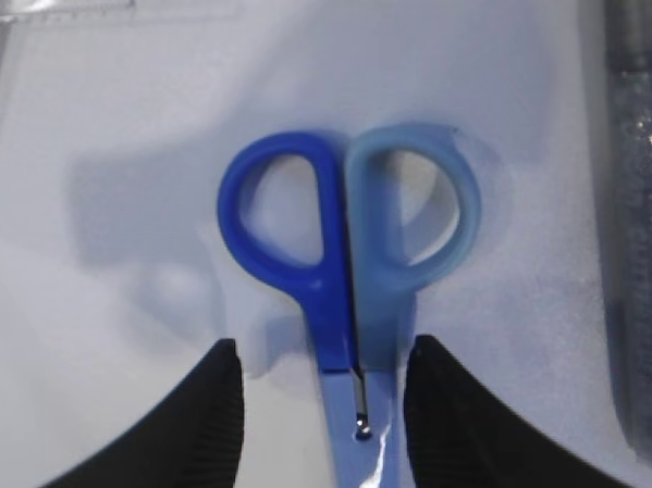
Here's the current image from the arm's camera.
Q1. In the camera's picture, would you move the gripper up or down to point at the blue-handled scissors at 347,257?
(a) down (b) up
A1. (b)

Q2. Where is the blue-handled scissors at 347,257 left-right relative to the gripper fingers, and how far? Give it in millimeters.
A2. Right: 6 mm

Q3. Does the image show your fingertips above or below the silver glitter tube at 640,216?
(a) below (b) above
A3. (a)

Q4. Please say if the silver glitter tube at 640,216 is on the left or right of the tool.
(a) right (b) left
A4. (a)

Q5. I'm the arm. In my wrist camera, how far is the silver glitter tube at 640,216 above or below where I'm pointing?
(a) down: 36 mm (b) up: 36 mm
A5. (b)

